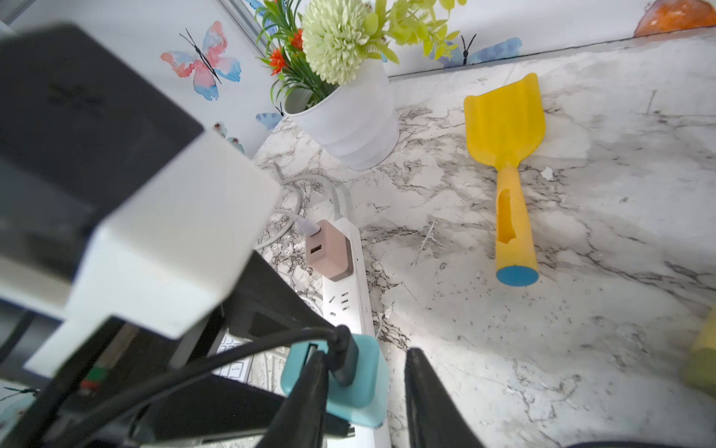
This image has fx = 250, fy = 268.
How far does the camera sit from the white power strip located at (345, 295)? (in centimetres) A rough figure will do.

24

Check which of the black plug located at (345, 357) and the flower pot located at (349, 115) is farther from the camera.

flower pot

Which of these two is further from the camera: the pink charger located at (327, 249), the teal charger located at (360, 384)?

pink charger

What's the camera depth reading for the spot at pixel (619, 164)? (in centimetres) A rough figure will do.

19

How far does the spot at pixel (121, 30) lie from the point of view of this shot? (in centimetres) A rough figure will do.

46

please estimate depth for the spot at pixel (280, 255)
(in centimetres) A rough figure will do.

37

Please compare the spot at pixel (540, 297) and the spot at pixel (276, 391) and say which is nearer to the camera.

spot at pixel (540, 297)

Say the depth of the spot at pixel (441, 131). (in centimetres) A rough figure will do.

31

